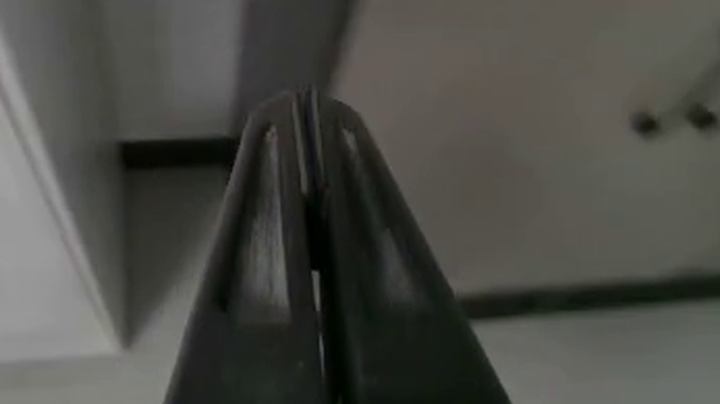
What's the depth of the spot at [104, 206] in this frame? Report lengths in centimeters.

about 81.1 cm

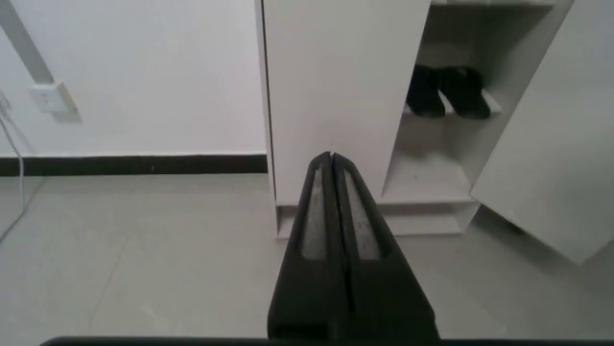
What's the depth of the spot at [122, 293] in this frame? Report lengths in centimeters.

about 82.0 cm

